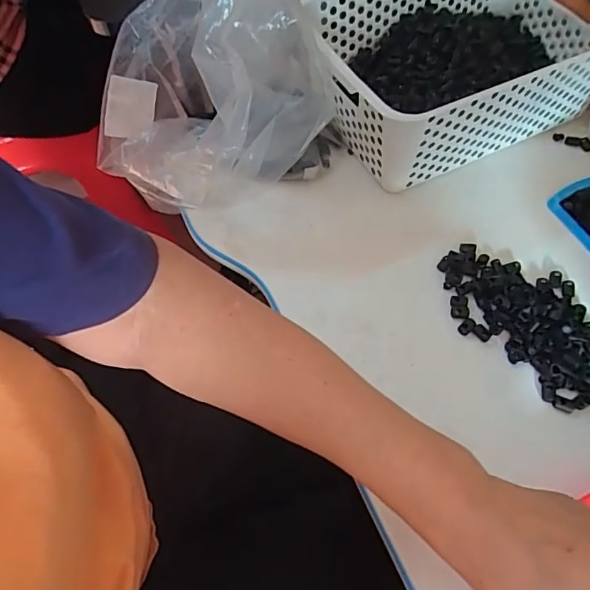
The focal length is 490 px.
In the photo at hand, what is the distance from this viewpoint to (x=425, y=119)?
1.324 ft

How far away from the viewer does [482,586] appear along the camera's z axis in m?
0.24

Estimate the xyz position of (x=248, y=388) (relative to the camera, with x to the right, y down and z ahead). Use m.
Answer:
(-0.026, 0.053, 0.285)

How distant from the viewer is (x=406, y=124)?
407 mm

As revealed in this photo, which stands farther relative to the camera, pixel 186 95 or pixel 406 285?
pixel 186 95

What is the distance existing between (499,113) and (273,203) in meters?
0.24

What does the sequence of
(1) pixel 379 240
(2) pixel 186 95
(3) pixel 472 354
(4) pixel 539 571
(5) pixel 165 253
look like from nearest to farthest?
(4) pixel 539 571 → (5) pixel 165 253 → (3) pixel 472 354 → (1) pixel 379 240 → (2) pixel 186 95

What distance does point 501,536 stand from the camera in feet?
0.77

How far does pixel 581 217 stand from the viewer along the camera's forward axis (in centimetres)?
48.1

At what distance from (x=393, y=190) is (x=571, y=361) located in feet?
0.76

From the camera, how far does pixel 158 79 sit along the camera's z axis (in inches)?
20.29

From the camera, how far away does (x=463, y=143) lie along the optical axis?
1.557 ft

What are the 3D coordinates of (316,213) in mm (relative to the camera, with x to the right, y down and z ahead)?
(23, -85, 507)

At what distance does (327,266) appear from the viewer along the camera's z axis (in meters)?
0.46

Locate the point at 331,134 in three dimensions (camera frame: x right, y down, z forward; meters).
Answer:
(0.040, -0.174, 0.520)

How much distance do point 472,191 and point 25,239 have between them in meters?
0.42

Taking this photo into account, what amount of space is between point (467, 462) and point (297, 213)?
1.026 feet

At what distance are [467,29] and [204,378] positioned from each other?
510mm

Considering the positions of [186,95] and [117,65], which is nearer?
[117,65]

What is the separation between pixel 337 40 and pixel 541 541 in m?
0.52

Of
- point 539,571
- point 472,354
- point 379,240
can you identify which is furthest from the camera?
point 379,240

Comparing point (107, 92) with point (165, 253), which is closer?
point (165, 253)

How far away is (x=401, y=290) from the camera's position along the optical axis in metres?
0.45
